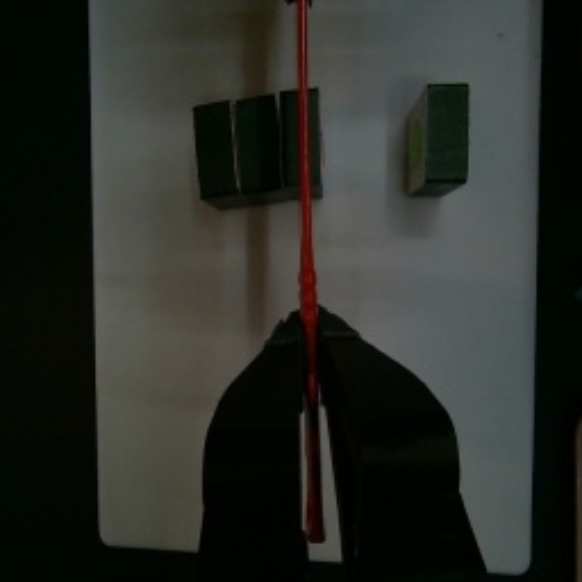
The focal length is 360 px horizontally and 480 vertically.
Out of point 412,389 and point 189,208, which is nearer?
point 412,389

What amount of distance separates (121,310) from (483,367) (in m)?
0.226

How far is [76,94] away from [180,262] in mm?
107

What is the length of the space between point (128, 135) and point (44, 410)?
0.149 m

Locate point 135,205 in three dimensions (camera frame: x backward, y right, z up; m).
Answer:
(-0.226, -0.101, 0.041)

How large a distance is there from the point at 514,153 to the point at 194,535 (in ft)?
0.866

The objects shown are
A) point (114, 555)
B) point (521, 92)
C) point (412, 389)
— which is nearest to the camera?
point (412, 389)

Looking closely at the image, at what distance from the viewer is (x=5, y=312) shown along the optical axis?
0.237 metres

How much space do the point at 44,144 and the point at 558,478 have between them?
35.5 centimetres

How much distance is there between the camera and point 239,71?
0.217 metres

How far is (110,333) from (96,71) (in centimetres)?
12.6

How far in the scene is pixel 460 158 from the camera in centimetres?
16.2

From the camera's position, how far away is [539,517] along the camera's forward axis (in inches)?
8.23

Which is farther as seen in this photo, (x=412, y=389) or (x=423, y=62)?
(x=423, y=62)

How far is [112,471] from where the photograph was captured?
0.234m

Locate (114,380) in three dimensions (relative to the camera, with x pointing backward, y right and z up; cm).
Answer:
(-23.1, -11.7, -4.4)

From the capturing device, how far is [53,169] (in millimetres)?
230

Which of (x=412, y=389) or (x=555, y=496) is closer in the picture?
(x=412, y=389)

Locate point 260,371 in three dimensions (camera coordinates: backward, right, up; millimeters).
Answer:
(-96, -9, -16)

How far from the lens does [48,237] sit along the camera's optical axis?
232mm

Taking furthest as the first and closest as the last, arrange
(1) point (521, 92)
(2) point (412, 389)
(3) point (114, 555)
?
(3) point (114, 555), (1) point (521, 92), (2) point (412, 389)

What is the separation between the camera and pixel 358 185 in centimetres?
21.3

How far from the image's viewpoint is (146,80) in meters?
0.223
